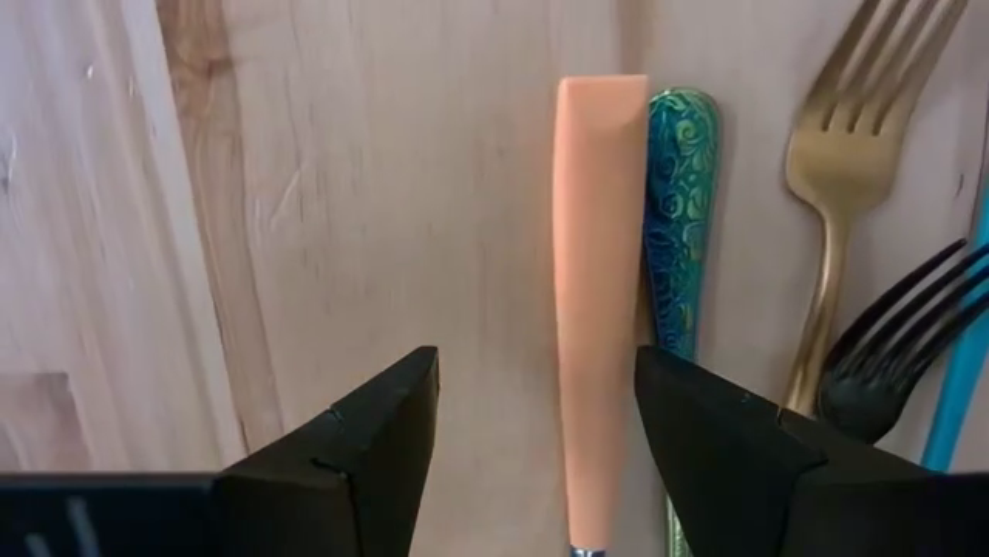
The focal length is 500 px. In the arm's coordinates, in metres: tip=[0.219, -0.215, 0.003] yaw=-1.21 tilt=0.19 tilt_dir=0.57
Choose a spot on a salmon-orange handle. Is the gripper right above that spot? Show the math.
Salmon-orange handle: at (600, 294)
Spot straight below the gripper: (540, 345)
Offset right in the picture ≈ 0.012 m
Offset up in the picture ≈ 0.016 m
Picture right, in the arm's axes = (cos(yaw), sin(yaw)) = (cos(-1.21), sin(-1.21)) = (0.353, -0.936)
Picture up, in the arm's axes = (-sin(yaw), cos(yaw)) = (0.936, 0.353)
Move = offset right × picture right + offset up × picture up = 0.012 × (0.353, -0.936) + 0.016 × (0.936, 0.353) = (0.019, -0.006) m
Target = tip + move = (0.219, -0.215) + (0.019, -0.006) = (0.238, -0.221) m
Length of the move = √(0.019² + (-0.006)²) = 0.01992 m
Lined up (within 0.02 m)? 0.01992 < 0.02, so yes
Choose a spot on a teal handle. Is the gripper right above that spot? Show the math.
Teal handle: at (677, 217)
Spot straight below the gripper: (540, 345)
Offset right in the picture ≈ 0.029 m
Offset up in the picture ≈ 0.033 m
Picture right, in the arm's axes = (cos(yaw), sin(yaw)) = (cos(-1.21), sin(-1.21)) = (0.353, -0.936)
Picture up, in the arm's axes = (-sin(yaw), cos(yaw)) = (0.936, 0.353)
Move = offset right × picture right + offset up × picture up = 0.029 × (0.353, -0.936) + 0.033 × (0.936, 0.353) = (0.041, -0.015) m
Target = tip + move = (0.219, -0.215) + (0.041, -0.015) = (0.260, -0.230) m
Length of the move = √(0.041² + (-0.015)²) = 0.044 m
Lined up (within 0.02 m)? 0.044 ≥ 0.02, so no
